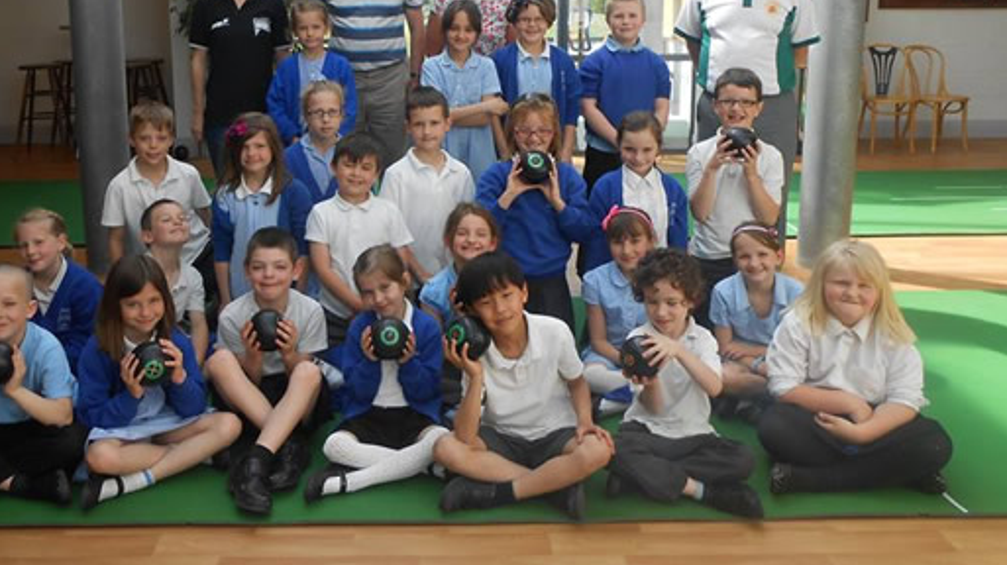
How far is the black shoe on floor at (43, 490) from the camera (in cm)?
290.8
